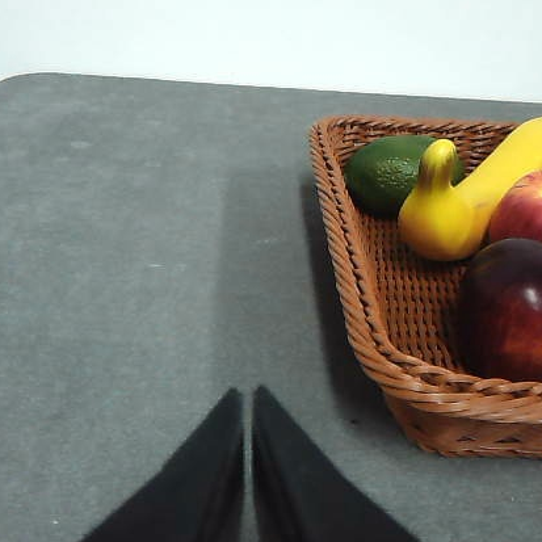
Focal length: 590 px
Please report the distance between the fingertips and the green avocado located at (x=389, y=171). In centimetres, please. 30.0 cm
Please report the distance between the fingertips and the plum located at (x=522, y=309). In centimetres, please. 17.6 cm
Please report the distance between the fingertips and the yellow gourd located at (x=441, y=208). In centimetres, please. 22.5 cm
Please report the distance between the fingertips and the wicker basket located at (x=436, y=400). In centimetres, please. 11.0 cm
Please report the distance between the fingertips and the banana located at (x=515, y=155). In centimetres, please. 32.8 cm
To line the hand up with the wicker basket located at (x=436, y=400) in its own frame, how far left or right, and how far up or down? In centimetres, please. right 6.5 cm, then down 4.9 cm
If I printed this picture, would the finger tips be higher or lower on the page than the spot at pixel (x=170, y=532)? higher
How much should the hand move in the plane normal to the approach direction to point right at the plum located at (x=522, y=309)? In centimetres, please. right 11.6 cm, then down 3.7 cm
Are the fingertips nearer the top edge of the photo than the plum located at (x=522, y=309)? no
